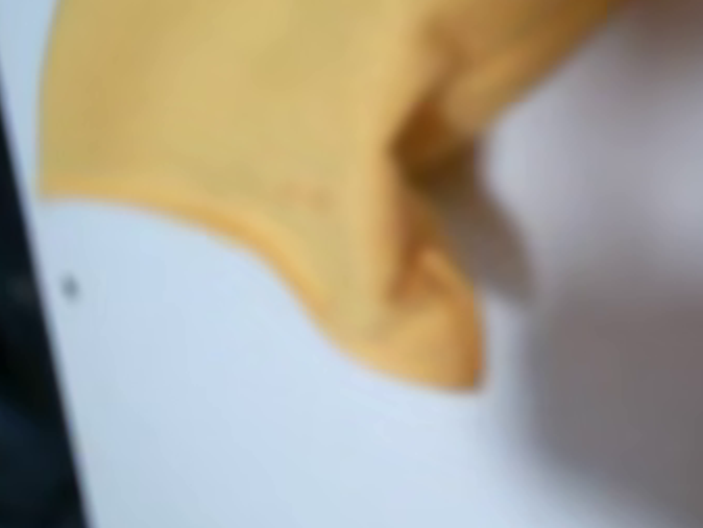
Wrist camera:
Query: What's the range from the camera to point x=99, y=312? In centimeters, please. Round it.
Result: It's roughly 24 cm from the lens.
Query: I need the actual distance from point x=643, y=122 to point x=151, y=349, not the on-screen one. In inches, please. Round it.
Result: Looks like 7 in.
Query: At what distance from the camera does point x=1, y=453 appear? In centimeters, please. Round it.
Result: The camera is 47 cm from point x=1, y=453.
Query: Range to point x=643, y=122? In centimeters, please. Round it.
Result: It's about 10 cm away.
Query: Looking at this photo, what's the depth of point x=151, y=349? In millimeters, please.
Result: Approximately 226 mm.
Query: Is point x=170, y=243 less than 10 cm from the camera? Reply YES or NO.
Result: NO
